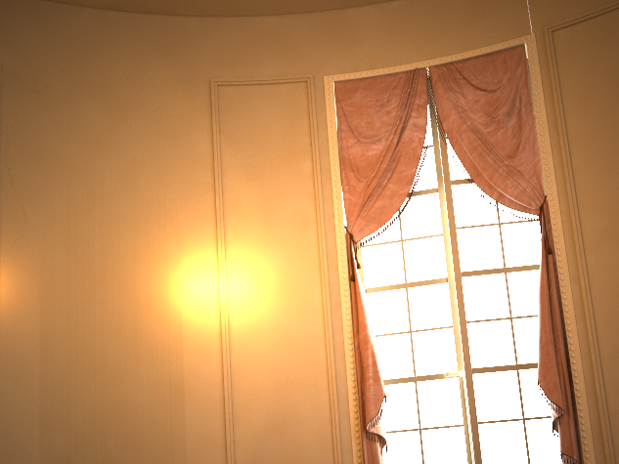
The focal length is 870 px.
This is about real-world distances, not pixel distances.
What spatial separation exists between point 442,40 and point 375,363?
2.23 m

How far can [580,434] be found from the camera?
491 cm

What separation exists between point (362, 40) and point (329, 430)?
265 cm

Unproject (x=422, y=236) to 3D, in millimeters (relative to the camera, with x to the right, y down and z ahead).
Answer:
(758, 33, 5766)

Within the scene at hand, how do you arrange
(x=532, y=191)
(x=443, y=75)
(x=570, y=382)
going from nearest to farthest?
1. (x=570, y=382)
2. (x=532, y=191)
3. (x=443, y=75)

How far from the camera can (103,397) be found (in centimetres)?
520

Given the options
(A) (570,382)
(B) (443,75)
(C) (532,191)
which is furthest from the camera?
(B) (443,75)

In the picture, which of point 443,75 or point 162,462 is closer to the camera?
point 162,462

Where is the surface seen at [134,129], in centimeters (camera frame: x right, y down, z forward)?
(-114, -67, 576)

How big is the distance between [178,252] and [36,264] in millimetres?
860

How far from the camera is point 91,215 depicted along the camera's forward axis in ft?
18.0

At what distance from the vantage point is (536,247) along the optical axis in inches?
216

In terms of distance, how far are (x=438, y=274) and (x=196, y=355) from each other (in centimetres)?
165

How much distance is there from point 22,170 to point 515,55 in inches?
126

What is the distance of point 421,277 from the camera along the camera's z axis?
224 inches

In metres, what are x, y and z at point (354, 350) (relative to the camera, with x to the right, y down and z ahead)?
(0.28, 0.75, 5.45)

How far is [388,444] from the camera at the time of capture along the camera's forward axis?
5498 mm

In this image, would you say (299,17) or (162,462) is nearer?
(162,462)

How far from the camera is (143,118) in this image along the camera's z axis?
580cm

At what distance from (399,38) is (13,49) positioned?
251cm

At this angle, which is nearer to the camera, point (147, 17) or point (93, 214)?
point (93, 214)

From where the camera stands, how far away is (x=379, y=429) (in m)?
5.24

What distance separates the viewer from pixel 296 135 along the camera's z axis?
588 centimetres
